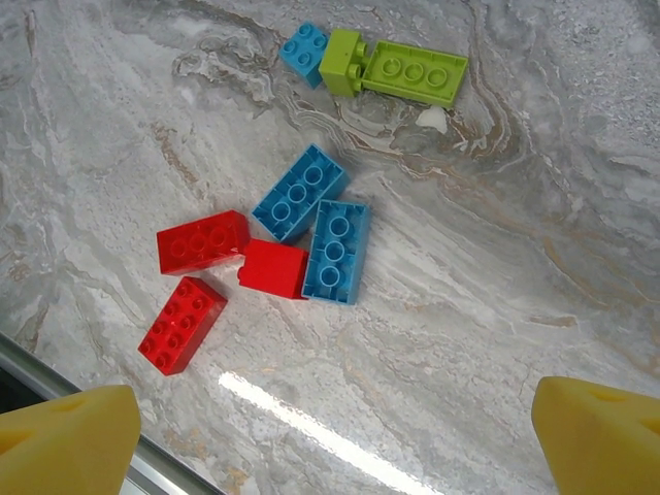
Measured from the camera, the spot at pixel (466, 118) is 27 cm away.
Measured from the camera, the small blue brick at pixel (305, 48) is 29 cm away.
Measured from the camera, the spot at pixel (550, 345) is 23 cm away.
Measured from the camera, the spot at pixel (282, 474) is 26 cm away.
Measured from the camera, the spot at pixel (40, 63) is 39 cm away.
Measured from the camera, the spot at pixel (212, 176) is 31 cm away.
